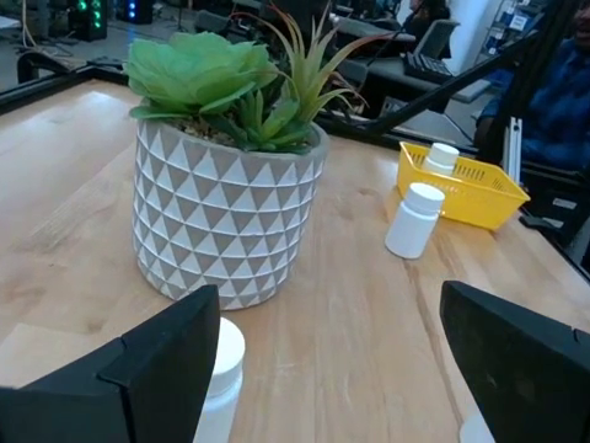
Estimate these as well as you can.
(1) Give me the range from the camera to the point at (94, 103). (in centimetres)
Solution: 57.9 centimetres
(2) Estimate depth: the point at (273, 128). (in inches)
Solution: 9.6 inches
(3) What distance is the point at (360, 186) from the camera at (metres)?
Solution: 0.544 metres
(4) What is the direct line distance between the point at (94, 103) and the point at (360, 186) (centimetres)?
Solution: 40.5 centimetres
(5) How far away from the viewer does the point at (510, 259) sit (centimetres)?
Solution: 45.8 centimetres
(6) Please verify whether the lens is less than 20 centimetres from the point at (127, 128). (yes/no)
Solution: no
